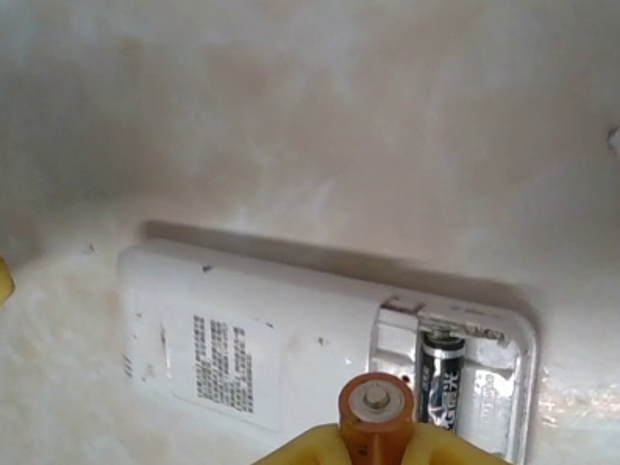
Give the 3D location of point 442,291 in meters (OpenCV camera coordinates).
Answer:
(0.034, 0.015, 0.154)

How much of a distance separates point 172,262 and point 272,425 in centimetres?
5.5

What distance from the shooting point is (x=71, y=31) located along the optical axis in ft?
0.69

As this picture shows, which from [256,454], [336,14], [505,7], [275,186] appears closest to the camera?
[505,7]

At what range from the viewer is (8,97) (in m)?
0.23

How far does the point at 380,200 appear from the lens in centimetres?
15.9

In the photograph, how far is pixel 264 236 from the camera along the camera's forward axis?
0.596 feet

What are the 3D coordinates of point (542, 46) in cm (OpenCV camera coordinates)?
(5.1, -4.1, 13.0)

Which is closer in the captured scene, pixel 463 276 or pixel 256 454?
pixel 463 276

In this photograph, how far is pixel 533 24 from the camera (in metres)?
0.13

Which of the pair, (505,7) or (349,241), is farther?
(349,241)

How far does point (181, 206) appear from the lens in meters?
0.20

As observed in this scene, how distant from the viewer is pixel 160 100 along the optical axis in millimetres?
195

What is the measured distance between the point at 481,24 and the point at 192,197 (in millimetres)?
101

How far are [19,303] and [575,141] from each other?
0.22 m

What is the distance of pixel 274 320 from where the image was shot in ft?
0.54

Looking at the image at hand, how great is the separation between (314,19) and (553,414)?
4.57 inches

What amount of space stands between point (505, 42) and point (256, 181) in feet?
0.26

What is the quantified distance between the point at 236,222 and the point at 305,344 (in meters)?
0.05

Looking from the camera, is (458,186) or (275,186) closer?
(458,186)

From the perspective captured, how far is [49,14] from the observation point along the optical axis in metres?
0.21

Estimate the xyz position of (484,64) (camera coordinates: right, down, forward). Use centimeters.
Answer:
(4.0, -3.9, 13.8)

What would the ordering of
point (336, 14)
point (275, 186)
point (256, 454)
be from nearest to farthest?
1. point (336, 14)
2. point (275, 186)
3. point (256, 454)
